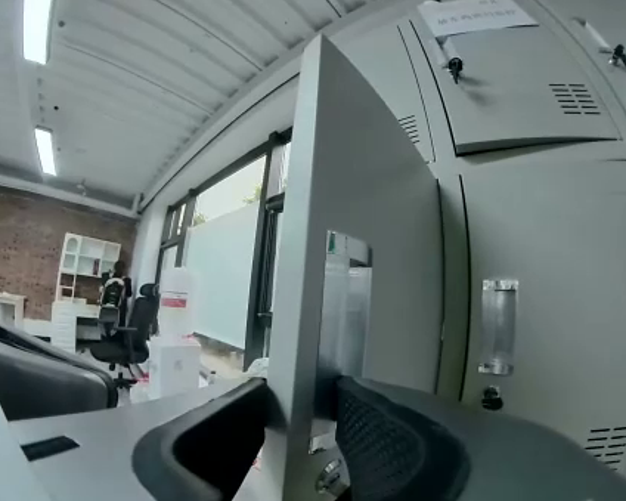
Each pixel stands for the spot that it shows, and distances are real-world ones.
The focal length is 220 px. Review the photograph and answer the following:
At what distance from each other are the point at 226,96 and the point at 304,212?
2.313 m

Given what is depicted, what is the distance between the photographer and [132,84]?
141.8cm

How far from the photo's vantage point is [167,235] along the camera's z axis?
10.749ft

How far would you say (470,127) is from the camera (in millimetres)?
260

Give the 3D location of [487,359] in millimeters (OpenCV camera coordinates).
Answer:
(204, 122, 205)

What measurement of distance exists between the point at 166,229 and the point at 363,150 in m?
4.073

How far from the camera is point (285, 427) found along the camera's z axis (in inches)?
3.21

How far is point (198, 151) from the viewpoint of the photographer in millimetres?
2232

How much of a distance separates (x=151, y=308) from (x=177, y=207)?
1.867 meters

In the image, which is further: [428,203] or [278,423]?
[428,203]

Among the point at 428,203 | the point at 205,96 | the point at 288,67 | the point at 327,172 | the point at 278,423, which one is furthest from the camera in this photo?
the point at 205,96

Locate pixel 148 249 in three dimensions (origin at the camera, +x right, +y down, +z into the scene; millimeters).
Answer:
(-2693, -61, 3134)

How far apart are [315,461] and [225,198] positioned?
8.419 feet

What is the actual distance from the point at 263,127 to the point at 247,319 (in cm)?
158.5

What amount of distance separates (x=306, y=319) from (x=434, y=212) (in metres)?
0.248

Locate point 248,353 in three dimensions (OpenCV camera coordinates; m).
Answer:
(-0.435, 0.704, 1.387)

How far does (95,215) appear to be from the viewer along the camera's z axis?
10.055ft

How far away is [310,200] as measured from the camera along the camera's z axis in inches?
4.10

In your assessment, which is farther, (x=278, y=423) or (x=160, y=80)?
(x=160, y=80)

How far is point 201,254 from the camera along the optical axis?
240.9 cm

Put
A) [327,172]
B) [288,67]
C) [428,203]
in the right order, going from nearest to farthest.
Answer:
[327,172]
[428,203]
[288,67]

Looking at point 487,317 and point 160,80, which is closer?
point 487,317

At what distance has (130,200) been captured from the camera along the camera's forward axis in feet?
11.687
